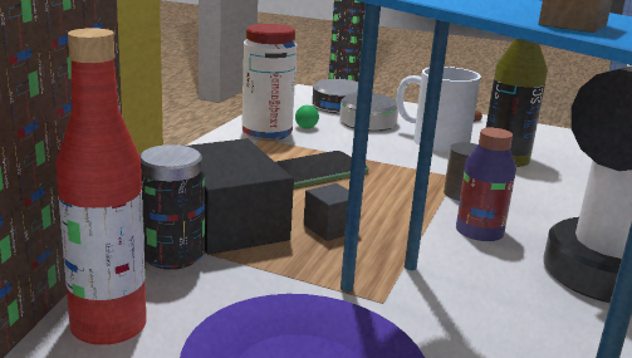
What's the depth of the cube @ column 327, row 211 in this frame?
67.6 cm
Judging from the image, how far is the bottle @ column 101, row 201 from the cube @ column 327, row 211?
26.4 cm
If I'm looking through this camera, how far away is the bottle @ column 101, row 201?
46.6 cm
